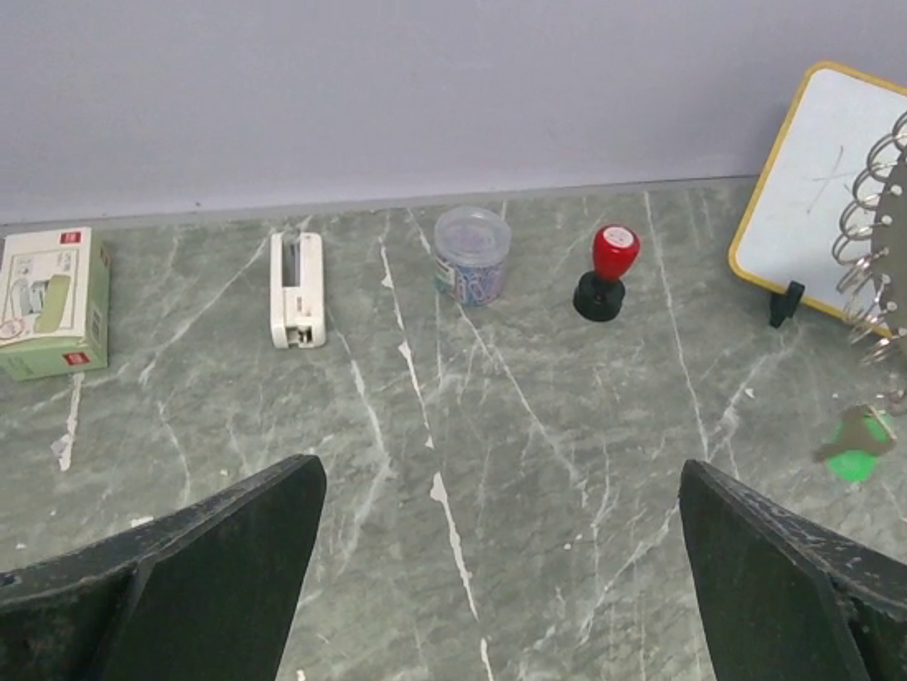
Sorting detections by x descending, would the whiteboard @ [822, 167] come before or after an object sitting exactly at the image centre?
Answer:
before
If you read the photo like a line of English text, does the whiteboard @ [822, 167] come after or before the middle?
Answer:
after
